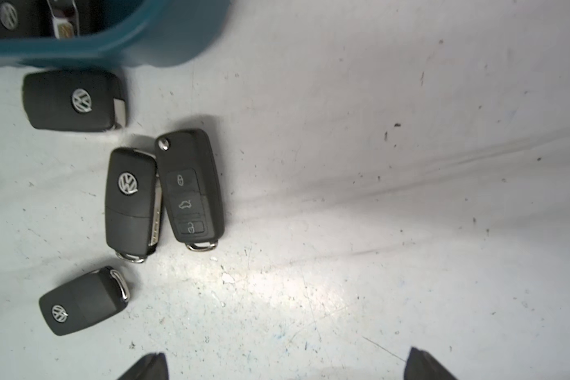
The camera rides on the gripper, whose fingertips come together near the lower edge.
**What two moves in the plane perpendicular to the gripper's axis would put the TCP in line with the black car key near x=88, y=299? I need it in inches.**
The gripper should go 5.4 in to the left and 1.8 in down.

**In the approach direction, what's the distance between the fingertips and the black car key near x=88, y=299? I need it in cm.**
Approx. 8.0 cm.

